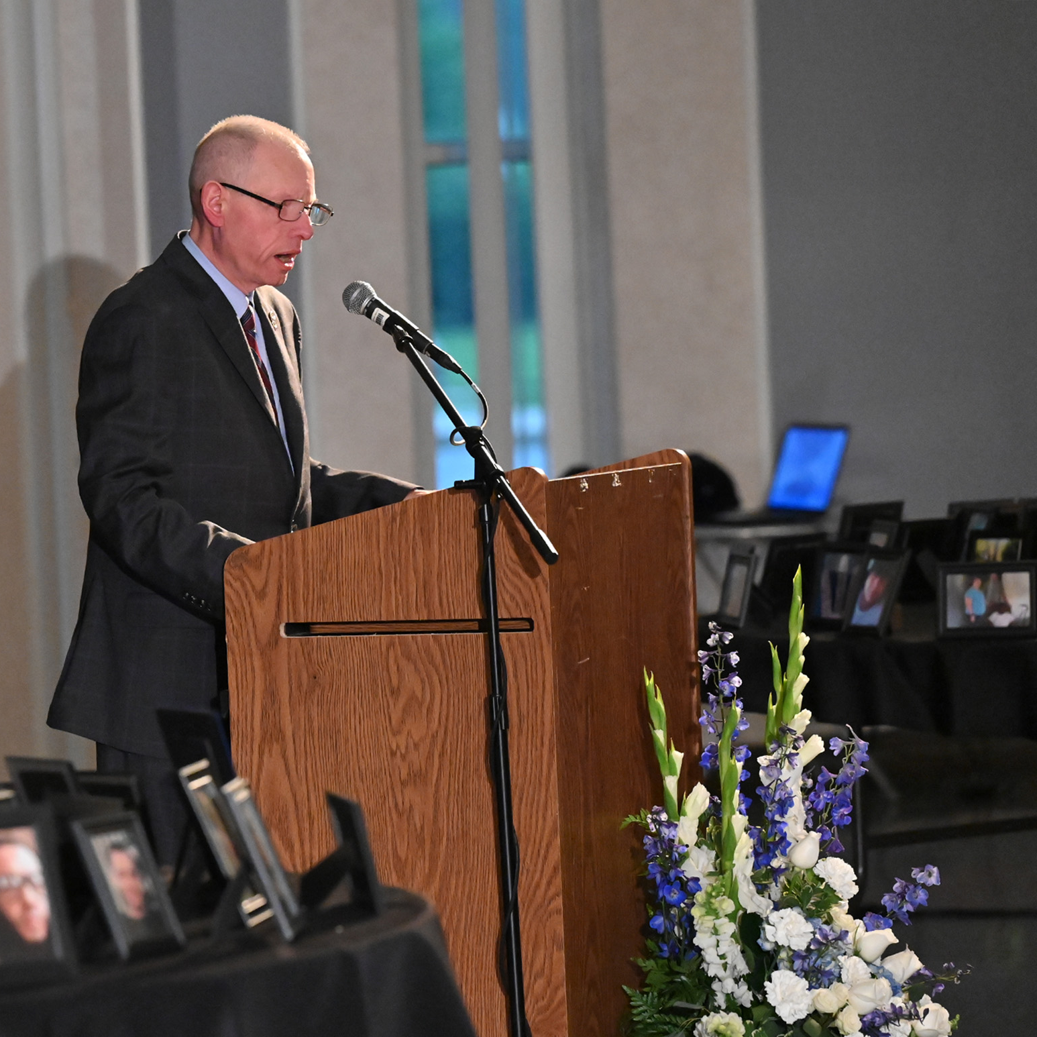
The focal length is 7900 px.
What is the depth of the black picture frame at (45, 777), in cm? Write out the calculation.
Edge pixels: (11, 779), (75, 779)
Real span ≈ 7.6 cm
Apparent span = 75 - 11 = 64 px
Distance = focal length · real span / apparent span = 7900 · 7.6 / 64 = 938.1 cm
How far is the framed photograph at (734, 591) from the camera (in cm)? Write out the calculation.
Edge pixels: (745, 543), (728, 627)
Real span ≈ 18.0 cm
Apparent span = √((745 - 728)² + (627 - 543)²) = 86 px
Distance = focal length · real span / apparent span = 7900 · 18.0 / 86 = 1653.5 cm
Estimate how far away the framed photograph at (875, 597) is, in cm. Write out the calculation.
Edge pixels: (888, 550), (861, 631)
Real span ≈ 16.2 cm
Apparent span = √((888 - 861)² + (631 - 550)²) = 85 px
Distance = focal length · real span / apparent span = 7900 · 16.2 / 85 = 1505.6 cm
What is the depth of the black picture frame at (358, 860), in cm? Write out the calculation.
Edge pixels: (344, 797), (372, 913)
Real span ≈ 14.0 cm
Apparent span = √((372 - 344)² + (913 - 797)²) = 119 px
Distance = focal length · real span / apparent span = 7900 · 14.0 / 119 = 929.4 cm
